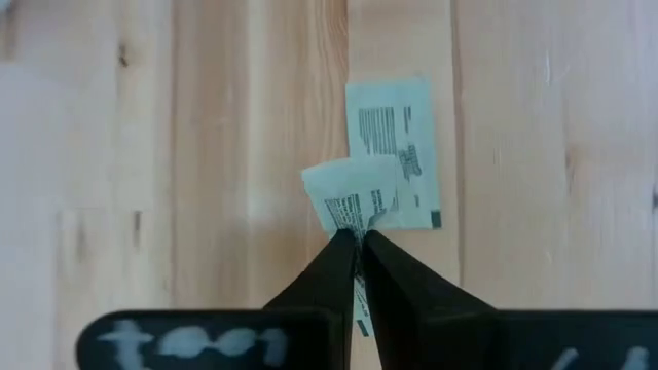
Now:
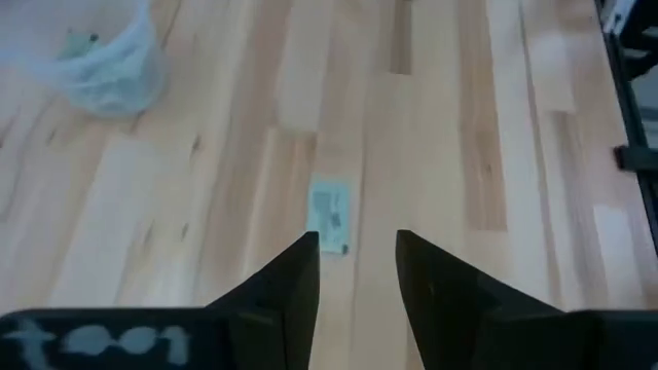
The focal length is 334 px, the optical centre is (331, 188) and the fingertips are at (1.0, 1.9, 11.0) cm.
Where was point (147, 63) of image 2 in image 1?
out of view
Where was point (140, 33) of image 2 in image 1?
out of view
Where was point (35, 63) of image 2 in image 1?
out of view
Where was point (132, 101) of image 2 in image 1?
out of view
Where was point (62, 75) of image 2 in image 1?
out of view
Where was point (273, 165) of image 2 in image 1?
[269, 67]
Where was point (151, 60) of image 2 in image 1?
out of view
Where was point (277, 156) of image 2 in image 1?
[272, 45]
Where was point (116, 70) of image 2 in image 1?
out of view
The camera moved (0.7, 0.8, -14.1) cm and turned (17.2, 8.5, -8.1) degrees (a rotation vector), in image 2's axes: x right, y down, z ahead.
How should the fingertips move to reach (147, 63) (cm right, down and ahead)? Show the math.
Match in image 1: out of view, so can't triangulate
Depth by eye ≈ 25.6 cm
Right of the camera ≈ -14.2 cm
Down from the camera ≈ -9.7 cm
From the fingertips = (right, down, depth) − fingertips = (-14.2, -9.7, 25.6) − (1.0, 1.9, 11.0) = (-15.2, -11.6, 14.6) cm
Would closing now pinch that exact spot? no
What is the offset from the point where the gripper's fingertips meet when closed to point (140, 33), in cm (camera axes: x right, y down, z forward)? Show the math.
Match in image 1: out of view, so can't triangulate
Depth by eye ≈ 23.2 cm
Right of the camera ≈ -13.4 cm
Down from the camera ≈ -10.9 cm
From the fingertips = (right, down, depth) − fingertips = (-13.4, -10.9, 23.2) − (1.0, 1.9, 11.0) = (-14.4, -12.8, 12.2) cm
Would closing now pinch that exact spot? no
